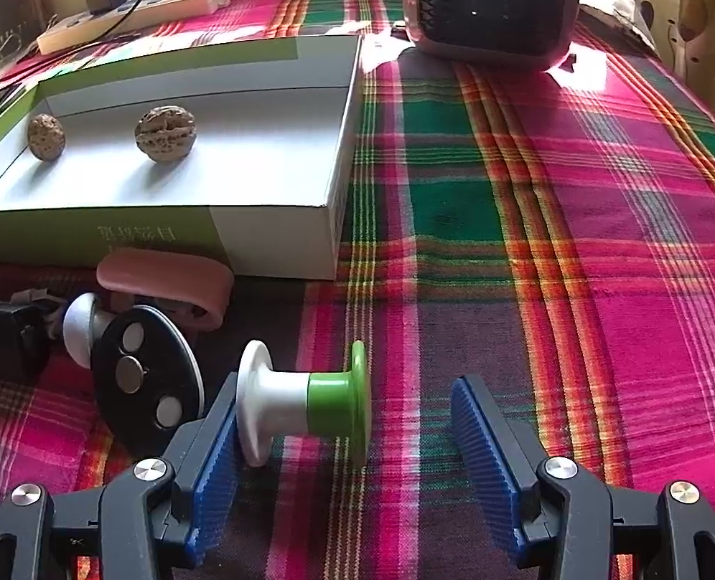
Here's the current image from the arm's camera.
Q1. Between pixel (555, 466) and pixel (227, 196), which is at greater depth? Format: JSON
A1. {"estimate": "pixel (227, 196)"}

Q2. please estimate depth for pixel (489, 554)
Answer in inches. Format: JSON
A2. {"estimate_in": 3.9}

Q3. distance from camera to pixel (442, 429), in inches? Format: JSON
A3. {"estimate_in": 4.9}

